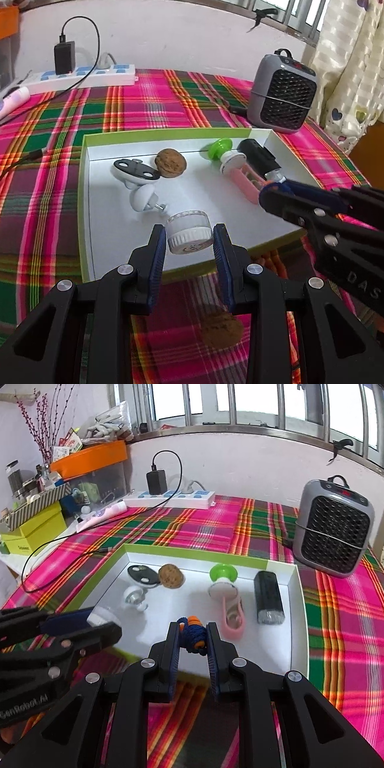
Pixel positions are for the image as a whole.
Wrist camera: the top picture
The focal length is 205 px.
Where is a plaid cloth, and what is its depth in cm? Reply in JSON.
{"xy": [23, 218], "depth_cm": 14.3}
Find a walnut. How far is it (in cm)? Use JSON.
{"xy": [171, 163], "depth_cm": 19.6}
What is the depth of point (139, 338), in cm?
10.6
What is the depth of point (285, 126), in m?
0.319
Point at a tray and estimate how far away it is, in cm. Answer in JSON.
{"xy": [82, 184], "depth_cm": 15.7}
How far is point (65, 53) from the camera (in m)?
0.289
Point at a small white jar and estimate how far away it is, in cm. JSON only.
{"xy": [189, 230], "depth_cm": 10.8}
